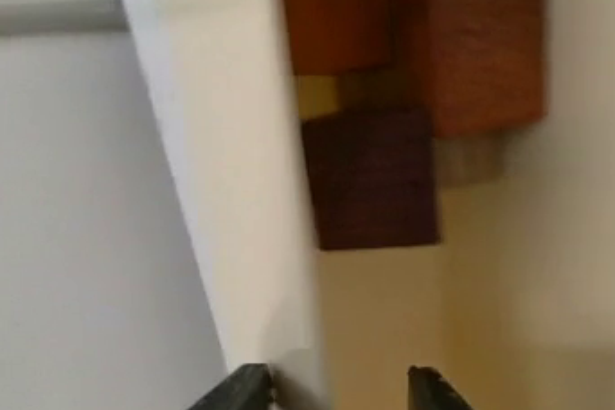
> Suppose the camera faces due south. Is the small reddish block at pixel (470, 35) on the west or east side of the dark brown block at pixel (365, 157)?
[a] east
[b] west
[b] west
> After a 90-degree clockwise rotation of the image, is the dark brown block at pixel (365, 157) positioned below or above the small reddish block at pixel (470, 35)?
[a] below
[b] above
[b] above
